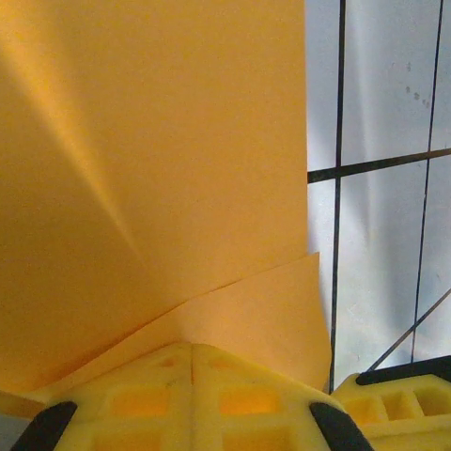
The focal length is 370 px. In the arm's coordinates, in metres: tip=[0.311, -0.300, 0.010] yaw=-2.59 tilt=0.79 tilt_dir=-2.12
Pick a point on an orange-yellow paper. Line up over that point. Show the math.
Orange-yellow paper: at (102, 154)
Where the gripper would land: (182, 360)
Error right in the image ≈ -0.022 m
Error up in the image ≈ 0.051 m
Image right, in the arm's axes = (cos(yaw), sin(yaw)) = (cos(-2.59), sin(-2.59)) = (-0.852, -0.524)
Image up, in the arm's axes = (-sin(yaw), cos(yaw)) = (0.524, -0.852)
Move = error right × image right + error up × image up = -0.022 × (-0.852, -0.524) + 0.051 × (0.524, -0.852) = (0.045, -0.032) m
Target = tip + move = (0.311, -0.300) + (0.045, -0.032) = (0.356, -0.332) m
Length of the move = √(0.045² + (-0.032)²) = 0.055 m
Already lined up (within 0.02 m)? 0.055 ≥ 0.02, so no
